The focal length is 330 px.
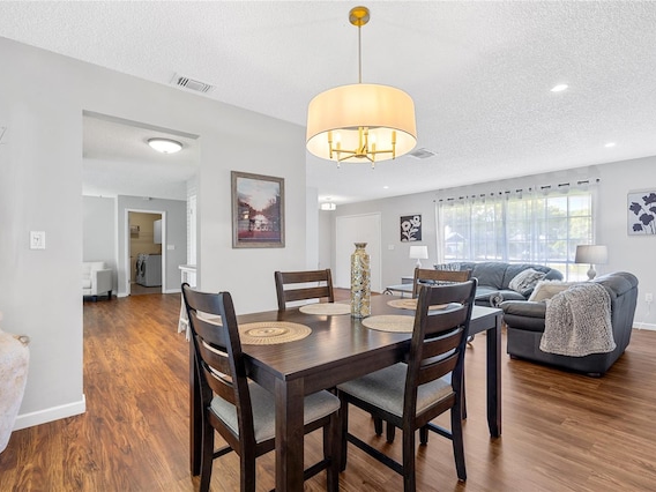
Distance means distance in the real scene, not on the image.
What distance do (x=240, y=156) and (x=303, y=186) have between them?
26.9 inches

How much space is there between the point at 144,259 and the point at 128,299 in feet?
6.66

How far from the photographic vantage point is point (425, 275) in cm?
234

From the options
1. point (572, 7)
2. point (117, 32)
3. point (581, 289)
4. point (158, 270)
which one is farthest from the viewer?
point (158, 270)

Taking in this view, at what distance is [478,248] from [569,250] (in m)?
1.41

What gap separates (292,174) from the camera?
3273 millimetres

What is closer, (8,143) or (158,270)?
(8,143)

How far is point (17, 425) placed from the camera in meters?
2.03

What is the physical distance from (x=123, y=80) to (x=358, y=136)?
5.66ft

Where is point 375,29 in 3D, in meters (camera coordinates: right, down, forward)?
(0.26, -1.19, 1.83)

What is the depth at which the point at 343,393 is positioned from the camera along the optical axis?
5.24 ft

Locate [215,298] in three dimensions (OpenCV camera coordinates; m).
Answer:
(-0.39, 0.18, 1.16)

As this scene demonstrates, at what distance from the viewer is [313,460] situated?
5.77ft

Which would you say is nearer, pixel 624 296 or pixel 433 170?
pixel 624 296

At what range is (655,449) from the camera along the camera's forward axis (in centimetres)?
175

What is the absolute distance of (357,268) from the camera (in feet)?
5.64

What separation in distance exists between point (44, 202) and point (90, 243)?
6.33m

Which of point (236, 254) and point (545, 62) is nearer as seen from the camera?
point (545, 62)

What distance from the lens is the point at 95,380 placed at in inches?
110

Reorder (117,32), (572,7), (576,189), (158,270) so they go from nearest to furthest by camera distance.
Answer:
(572,7) < (117,32) < (576,189) < (158,270)

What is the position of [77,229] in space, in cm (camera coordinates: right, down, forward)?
(-164, -11, 224)

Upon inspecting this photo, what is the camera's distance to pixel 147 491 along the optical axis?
5.03 ft

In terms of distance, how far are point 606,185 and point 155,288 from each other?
948 centimetres
